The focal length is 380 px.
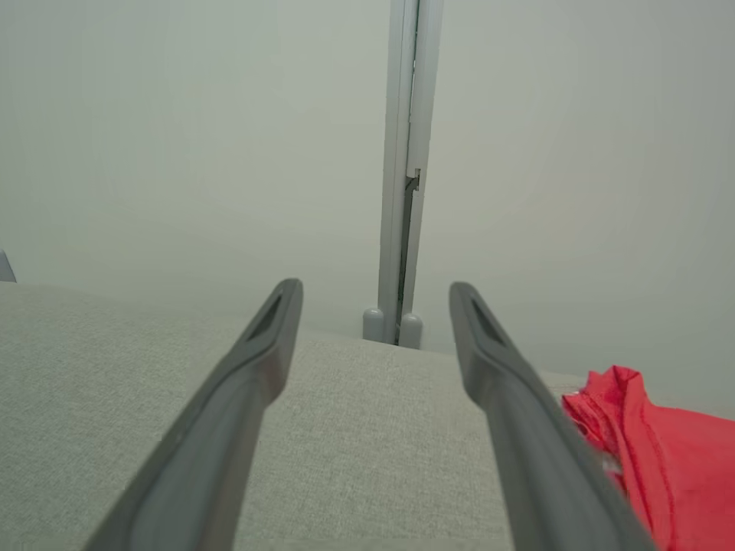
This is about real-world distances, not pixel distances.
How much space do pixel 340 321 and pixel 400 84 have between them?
424mm

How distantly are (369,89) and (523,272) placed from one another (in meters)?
0.366

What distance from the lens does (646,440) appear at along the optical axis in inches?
9.52

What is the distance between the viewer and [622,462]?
0.220m

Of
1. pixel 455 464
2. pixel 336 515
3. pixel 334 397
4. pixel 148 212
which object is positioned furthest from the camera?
pixel 148 212

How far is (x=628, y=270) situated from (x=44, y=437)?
0.688 metres

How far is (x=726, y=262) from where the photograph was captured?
491 millimetres

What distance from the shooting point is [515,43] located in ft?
1.527

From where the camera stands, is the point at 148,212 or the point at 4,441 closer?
the point at 4,441

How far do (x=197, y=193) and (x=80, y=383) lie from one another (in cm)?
45.2

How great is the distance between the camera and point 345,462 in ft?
0.851

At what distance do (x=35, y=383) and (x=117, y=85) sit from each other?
1.845ft

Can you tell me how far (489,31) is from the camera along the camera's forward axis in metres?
0.468

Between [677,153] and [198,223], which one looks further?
[198,223]

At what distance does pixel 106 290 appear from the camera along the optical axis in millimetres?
872

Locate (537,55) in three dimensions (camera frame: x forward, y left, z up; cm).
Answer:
(46.3, -21.8, 28.4)

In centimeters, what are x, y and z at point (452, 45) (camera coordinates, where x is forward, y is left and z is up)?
(48.8, -11.3, 30.8)

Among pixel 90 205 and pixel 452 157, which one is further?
pixel 90 205

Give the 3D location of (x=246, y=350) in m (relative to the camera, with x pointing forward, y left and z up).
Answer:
(0.081, 0.026, -0.016)

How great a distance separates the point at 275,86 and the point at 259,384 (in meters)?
0.602

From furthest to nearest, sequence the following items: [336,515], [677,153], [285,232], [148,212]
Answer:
1. [148,212]
2. [285,232]
3. [677,153]
4. [336,515]

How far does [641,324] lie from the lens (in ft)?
1.848

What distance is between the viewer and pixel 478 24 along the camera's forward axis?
469 mm
